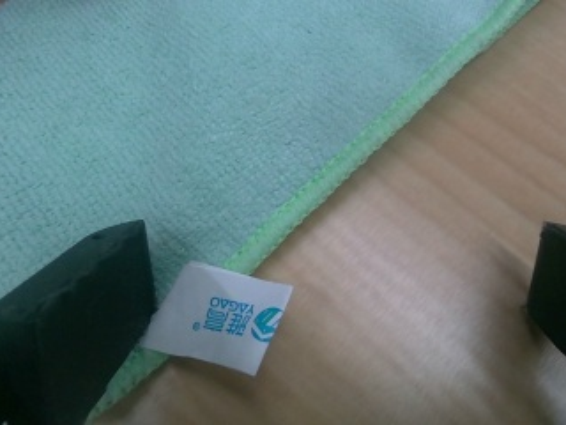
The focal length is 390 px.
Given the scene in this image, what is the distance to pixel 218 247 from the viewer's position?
0.10 meters

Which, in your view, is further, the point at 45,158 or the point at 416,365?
the point at 45,158

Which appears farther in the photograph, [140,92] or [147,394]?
[140,92]

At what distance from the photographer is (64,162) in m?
0.11

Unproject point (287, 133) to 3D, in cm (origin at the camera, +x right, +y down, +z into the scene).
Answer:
(0.2, -2.4, 11.6)

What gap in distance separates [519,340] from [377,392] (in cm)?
3.7

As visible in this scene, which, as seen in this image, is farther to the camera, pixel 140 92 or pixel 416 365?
pixel 140 92

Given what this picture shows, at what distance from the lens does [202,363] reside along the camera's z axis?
94 mm

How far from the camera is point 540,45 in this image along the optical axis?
0.12 meters

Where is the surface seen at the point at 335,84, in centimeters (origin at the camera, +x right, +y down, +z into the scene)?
(1.7, -4.1, 12.1)

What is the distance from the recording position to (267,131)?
0.12 metres

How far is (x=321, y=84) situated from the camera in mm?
121

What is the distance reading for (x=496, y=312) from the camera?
0.09 meters

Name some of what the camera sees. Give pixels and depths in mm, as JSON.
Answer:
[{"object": "small white label", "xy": [218, 316], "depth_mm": 96}]

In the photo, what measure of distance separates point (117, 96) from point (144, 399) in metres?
0.08

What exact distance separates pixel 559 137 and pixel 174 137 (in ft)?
0.38

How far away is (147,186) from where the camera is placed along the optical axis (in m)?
0.11

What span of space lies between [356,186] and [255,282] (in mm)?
38
